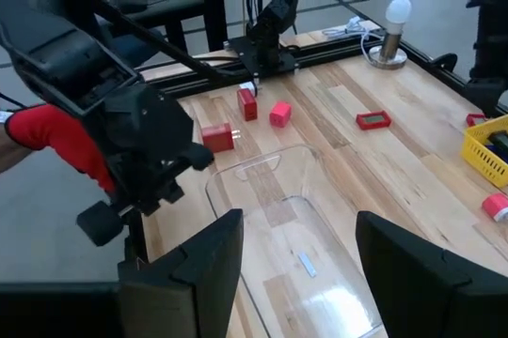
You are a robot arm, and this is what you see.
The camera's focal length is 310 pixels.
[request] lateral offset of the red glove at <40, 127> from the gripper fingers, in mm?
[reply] Maybe 245 mm left.
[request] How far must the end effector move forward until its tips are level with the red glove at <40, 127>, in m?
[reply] 0.204 m from the fingertips.
